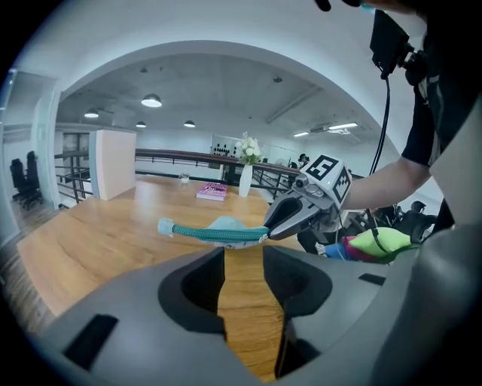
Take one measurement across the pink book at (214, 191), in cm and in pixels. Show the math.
Physical size ≈ 15.6 cm
Opposite edges: (200, 189), (226, 193)
Size in pixels = sqrt((226 - 200)^2 + (193 - 189)^2) = 26 px
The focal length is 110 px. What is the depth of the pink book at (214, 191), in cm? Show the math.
Distance = focal length * physical size / size in pixels = 110 * 15.6 / 26 = 66.0 cm
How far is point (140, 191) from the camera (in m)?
0.525
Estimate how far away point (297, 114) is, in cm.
375.8
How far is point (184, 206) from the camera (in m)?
0.489
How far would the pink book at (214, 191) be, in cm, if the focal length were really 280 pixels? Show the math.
Distance = focal length * physical size / size in pixels = 280 * 15.6 / 26 = 168.0 cm
